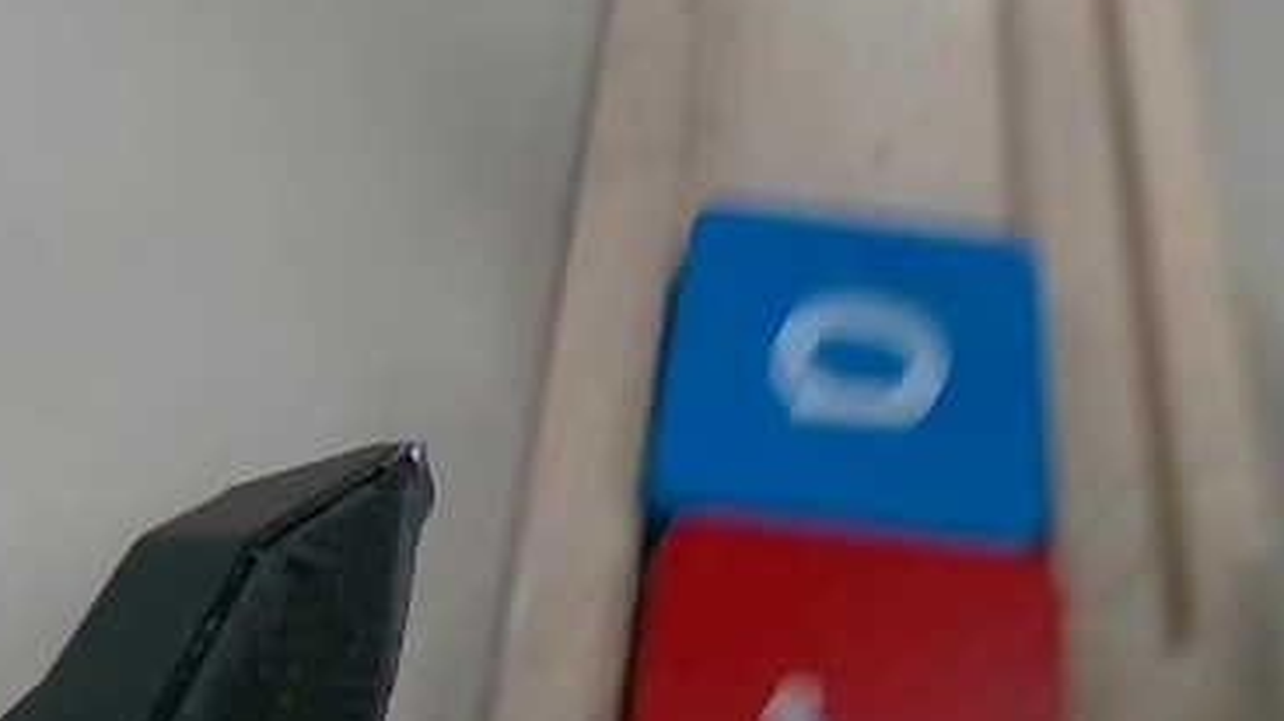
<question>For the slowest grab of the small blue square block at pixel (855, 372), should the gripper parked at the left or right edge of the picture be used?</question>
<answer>left</answer>
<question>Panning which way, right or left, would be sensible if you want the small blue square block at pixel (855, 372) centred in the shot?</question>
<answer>right</answer>
